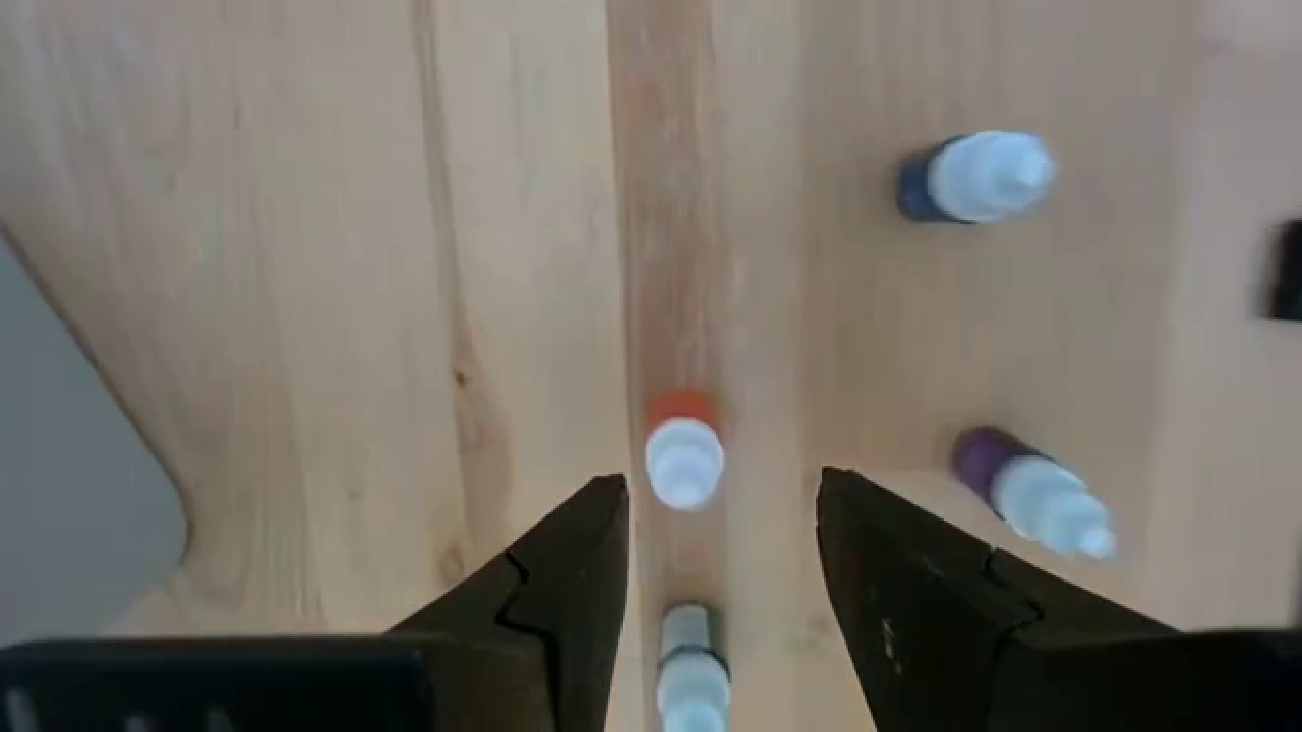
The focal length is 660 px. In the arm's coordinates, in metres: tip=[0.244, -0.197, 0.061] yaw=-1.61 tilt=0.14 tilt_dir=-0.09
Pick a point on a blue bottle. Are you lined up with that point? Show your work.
Blue bottle: at (977, 177)
Spot straight below the gripper: (697, 408)
Gap right in the picture: about 0.054 m
Gap up in the picture: about 0.052 m
Picture right, in the arm's axes = (cos(yaw), sin(yaw)) = (cos(-1.61), sin(-1.61)) = (-0.039, -0.999)
Picture up, in the arm's axes = (-sin(yaw), cos(yaw)) = (0.999, -0.039)
Move = gap right * picture right + gap up * picture up = 0.054 * (-0.039, -0.999) + 0.052 * (0.999, -0.039) = (0.050, -0.056) m
Target = tip + move = (0.244, -0.197) + (0.050, -0.056) = (0.294, -0.253) m
Length of the move = sqrt(0.050^2 + (-0.056)^2) = 0.075 m
Lined up (within 0.02 m)? 0.075 >= 0.02, so no
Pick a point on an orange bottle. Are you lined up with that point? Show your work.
Orange bottle: at (684, 452)
Spot straight below the gripper: (697, 408)
Gap right in the picture: about -0.004 m
Gap up in the picture: about -0.007 m
Picture right, in the arm's axes = (cos(yaw), sin(yaw)) = (cos(-1.61), sin(-1.61)) = (-0.039, -0.999)
Picture up, in the arm's axes = (-sin(yaw), cos(yaw)) = (0.999, -0.039)
Move = gap right * picture right + gap up * picture up = -0.004 * (-0.039, -0.999) + (-0.007) * (0.999, -0.039) = (-0.007, 0.004) m
Target = tip + move = (0.244, -0.197) + (-0.007, 0.004) = (0.237, -0.193) m
Length of the move = sqrt((-0.007)^2 + 0.004^2) = 0.008 m
Lined up (within 0.02 m)? 0.008 < 0.02, so yes
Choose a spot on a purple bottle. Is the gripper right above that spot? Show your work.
Purple bottle: at (1028, 489)
Spot straight below the gripper: (697, 408)
Gap right in the picture: about 0.073 m
Gap up in the picture: about -0.015 m
Picture right, in the arm's axes = (cos(yaw), sin(yaw)) = (cos(-1.61), sin(-1.61)) = (-0.039, -0.999)
Picture up, in the arm's axes = (-sin(yaw), cos(yaw)) = (0.999, -0.039)
Move = gap right * picture right + gap up * picture up = 0.073 * (-0.039, -0.999) + (-0.015) * (0.999, -0.039) = (-0.018, -0.072) m
Target = tip + move = (0.244, -0.197) + (-0.018, -0.072) = (0.226, -0.269) m
Length of the move = sqrt((-0.018)^2 + (-0.072)^2) = 0.074 m
Lined up (within 0.02 m)? 0.074 >= 0.02, so no
